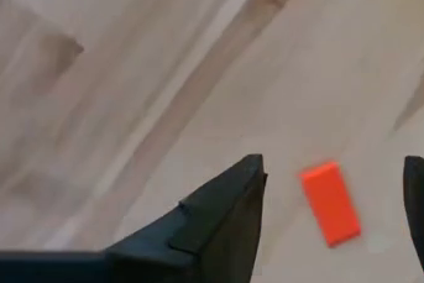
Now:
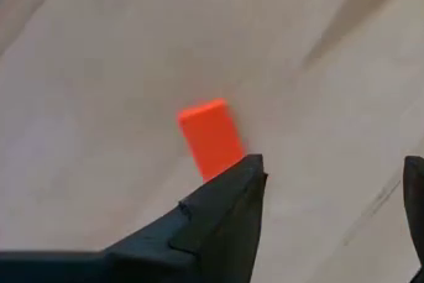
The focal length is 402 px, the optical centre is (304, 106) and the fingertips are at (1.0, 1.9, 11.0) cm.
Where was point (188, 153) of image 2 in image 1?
[307, 205]
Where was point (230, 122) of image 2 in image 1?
[341, 181]
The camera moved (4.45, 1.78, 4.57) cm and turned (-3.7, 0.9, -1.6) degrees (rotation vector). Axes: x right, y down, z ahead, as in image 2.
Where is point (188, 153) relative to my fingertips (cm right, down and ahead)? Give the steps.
Match in image 1: (307, 205)
Lens distortion: small
Corrected for the turn = (307, 205) rotated by (3.7, -0.9, 1.6) degrees = (298, 178)
Disparity in x = 298 - 188 = 110 px
Pixels from centre = 298 - 304 = -6 px
Depth = (focal length * move right - pixels from centre * move ahead) / disparity = (402 * 4.45 - (-6) * 4.57) / 110 = (1788.9 - (-27.42)) / 110 = 1816.32 / 110 = 16.5 cm
Right of the camera = (x - centre x) * depth / focal length = (188 - 304) * 16.5 / 402 = -4.8 cm
Down from the camera = (y - centre y) * depth / focal length = (153 - 106) * 16.5 / 402 = 1.9 cm
From the fingertips = (right, down, depth) - fingertips = (-4.8, 1.9, 16.5) - (1.0, 1.9, 11.0) = (-5.8, 0.0, 5.5) cm
Between the fingers? no
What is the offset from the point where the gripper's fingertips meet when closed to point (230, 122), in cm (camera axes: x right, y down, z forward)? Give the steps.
Match in image 1: (341, 181)
Lens distortion: small
Corrected for the turn = (341, 181) rotated by (3.7, -0.9, 1.6) degrees = (333, 155)
Disparity in x = 333 - 230 = 103 px
Pixels from centre = 333 - 304 = 29 px
Depth = (focal length * move right - pixels from centre * move ahead) / disparity = (402 * 4.45 - 29 * 4.57) / 103 = (1788.9 - 132.53) / 103 = 1656.37 / 103 = 16.1 cm
Right of the camera = (x - centre x) * depth / focal length = (230 - 304) * 16.1 / 402 = -3.0 cm
Down from the camera = (y - centre y) * depth / focal length = (122 - 106) * 16.1 / 402 = 0.6 cm
From the fingertips = (right, down, depth) - fingertips = (-3.0, 0.6, 16.1) - (1.0, 1.9, 11.0) = (-4.0, -1.3, 5.1) cm
Between the fingers? no
